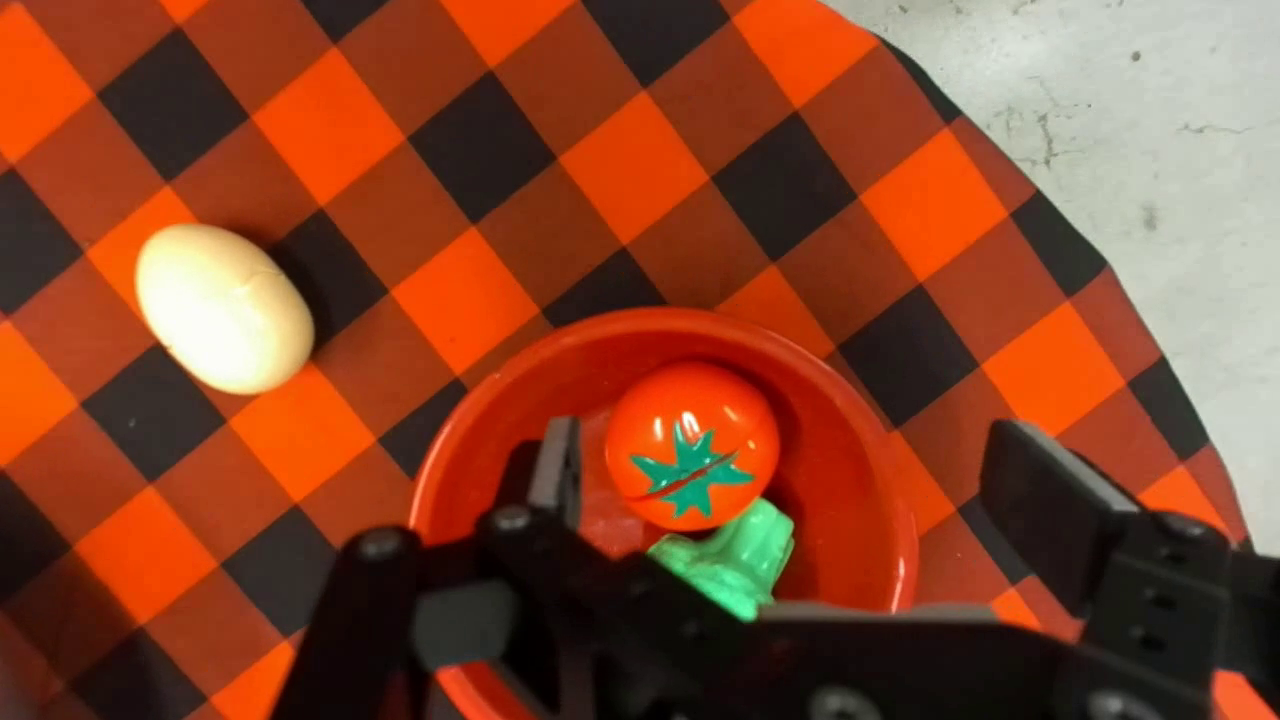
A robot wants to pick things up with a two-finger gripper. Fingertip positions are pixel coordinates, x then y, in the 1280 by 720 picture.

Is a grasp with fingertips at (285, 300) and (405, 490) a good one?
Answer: No

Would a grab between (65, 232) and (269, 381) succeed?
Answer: No

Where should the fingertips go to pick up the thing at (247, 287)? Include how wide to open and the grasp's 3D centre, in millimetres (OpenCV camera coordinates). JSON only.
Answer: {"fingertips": [[149, 356], [346, 243]], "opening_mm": 84, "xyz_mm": [-142, -22, 265]}

